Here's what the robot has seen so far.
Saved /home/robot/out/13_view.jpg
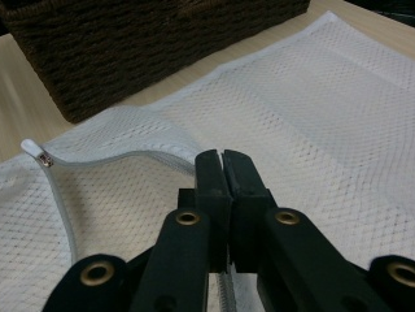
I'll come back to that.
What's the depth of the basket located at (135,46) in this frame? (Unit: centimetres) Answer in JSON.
{"estimate_cm": 29.0}
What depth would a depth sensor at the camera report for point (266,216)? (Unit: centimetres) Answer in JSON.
{"estimate_cm": 7.3}
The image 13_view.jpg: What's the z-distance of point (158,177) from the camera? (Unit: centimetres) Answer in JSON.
{"estimate_cm": 25.0}
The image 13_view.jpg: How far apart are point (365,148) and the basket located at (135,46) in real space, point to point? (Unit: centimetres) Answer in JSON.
{"estimate_cm": 24.5}
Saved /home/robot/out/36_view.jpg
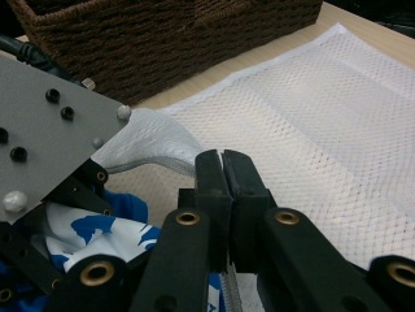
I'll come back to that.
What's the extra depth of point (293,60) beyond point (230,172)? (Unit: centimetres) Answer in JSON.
{"estimate_cm": 27.7}
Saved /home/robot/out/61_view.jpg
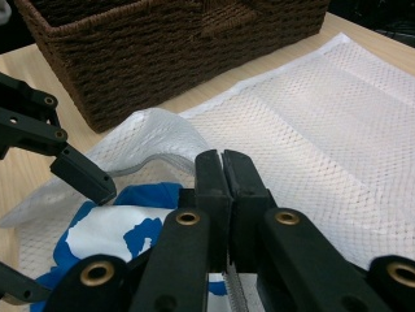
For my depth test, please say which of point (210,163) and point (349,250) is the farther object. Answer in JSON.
{"estimate": "point (349,250)"}
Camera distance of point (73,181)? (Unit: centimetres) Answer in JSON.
{"estimate_cm": 17.8}
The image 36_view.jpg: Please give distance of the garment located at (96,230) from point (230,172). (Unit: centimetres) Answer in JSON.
{"estimate_cm": 7.5}
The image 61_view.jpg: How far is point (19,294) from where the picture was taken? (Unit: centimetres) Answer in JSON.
{"estimate_cm": 13.6}
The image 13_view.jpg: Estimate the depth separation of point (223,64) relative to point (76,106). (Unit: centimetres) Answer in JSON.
{"estimate_cm": 5.3}
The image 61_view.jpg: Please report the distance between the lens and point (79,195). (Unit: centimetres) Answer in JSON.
{"estimate_cm": 25.0}
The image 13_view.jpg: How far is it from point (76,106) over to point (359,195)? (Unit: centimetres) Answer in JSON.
{"estimate_cm": 28.0}
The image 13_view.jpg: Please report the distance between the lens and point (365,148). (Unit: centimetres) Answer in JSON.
{"estimate_cm": 26.3}
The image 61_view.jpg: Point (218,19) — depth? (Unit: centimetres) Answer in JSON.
{"estimate_cm": 32.5}
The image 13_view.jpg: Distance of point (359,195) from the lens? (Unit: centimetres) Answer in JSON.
{"estimate_cm": 23.5}
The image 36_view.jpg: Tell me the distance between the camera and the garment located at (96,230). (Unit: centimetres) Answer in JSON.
{"estimate_cm": 12.9}
